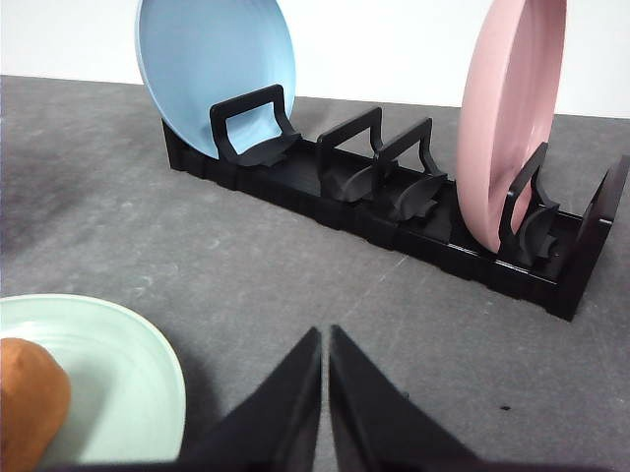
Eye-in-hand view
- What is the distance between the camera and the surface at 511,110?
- Estimated at 14.0 in.
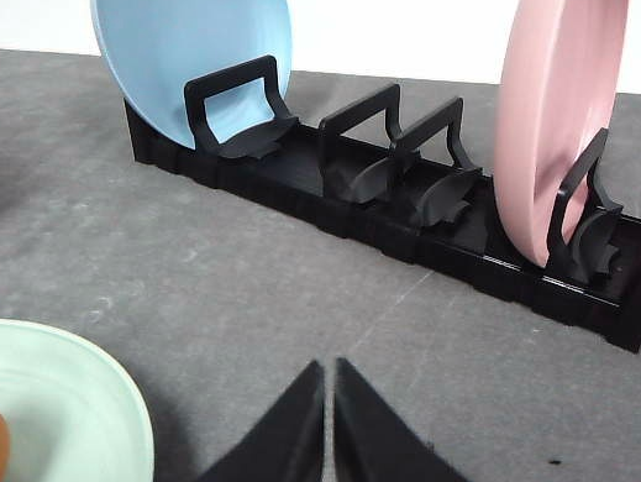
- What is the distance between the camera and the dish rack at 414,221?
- Estimated at 14.3 in.
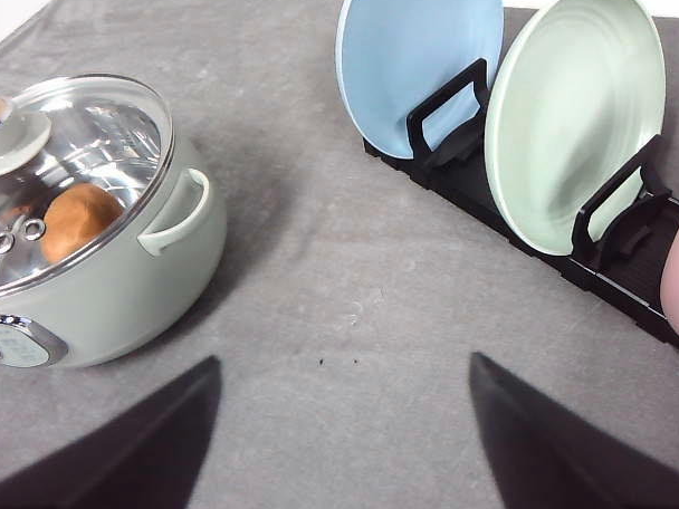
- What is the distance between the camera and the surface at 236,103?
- Estimated at 25.5 in.
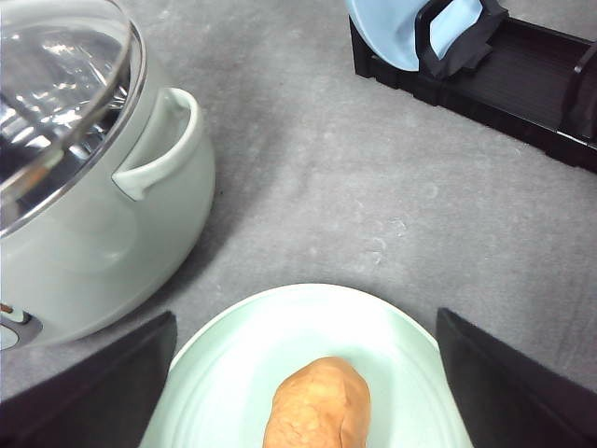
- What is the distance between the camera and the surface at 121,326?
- Estimated at 12.8 in.
